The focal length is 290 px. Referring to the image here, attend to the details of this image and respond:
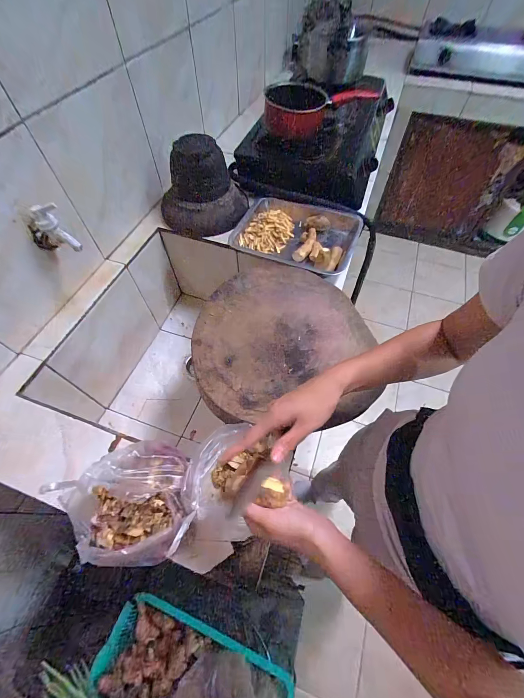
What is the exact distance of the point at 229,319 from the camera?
0.584 metres

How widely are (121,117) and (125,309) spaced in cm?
48.0

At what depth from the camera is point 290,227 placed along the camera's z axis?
80.4cm

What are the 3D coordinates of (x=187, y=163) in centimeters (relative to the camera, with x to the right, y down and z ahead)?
(-19.4, -48.3, 75.1)

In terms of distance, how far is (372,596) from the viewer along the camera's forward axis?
0.266m

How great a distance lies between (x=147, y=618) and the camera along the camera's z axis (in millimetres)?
660

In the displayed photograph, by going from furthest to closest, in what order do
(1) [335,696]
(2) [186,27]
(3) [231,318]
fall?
(1) [335,696] → (2) [186,27] → (3) [231,318]

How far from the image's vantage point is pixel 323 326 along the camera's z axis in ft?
1.915

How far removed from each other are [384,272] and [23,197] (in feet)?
5.827

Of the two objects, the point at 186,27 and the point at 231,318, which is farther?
the point at 186,27

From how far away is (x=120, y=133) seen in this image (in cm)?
73.5

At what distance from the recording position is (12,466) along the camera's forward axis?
0.492 metres

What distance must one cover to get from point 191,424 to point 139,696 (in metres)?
0.539

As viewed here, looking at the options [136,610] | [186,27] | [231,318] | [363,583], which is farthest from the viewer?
[186,27]

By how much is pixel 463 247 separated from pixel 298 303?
6.503 feet

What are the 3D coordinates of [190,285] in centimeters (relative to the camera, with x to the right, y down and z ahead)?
(-24.0, -21.6, 97.4)

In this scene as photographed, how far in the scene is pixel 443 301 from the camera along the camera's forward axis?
1.799 metres

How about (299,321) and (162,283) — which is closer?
(299,321)

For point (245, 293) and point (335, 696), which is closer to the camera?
point (245, 293)

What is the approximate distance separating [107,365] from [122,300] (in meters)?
0.200

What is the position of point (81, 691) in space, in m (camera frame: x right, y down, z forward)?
(-0.354, 0.672, 0.567)

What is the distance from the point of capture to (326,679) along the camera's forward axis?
943 mm

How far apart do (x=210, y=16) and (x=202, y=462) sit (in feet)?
3.394
